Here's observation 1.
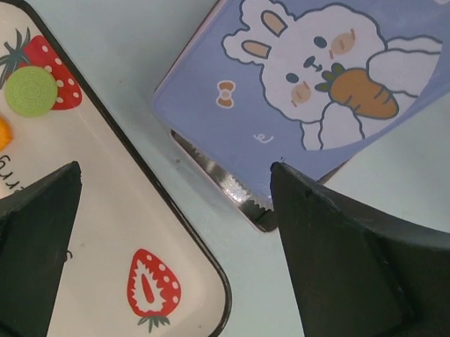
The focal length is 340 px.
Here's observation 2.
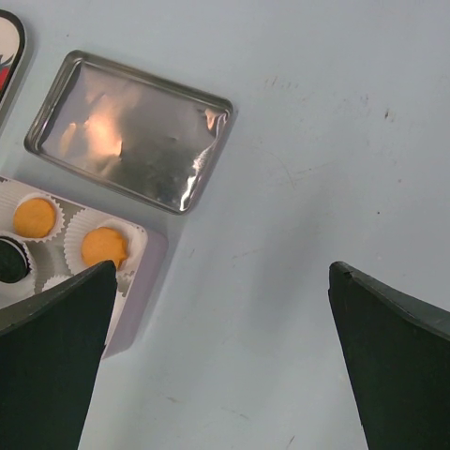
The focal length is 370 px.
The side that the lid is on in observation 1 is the right.
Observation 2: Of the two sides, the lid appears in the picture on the left.
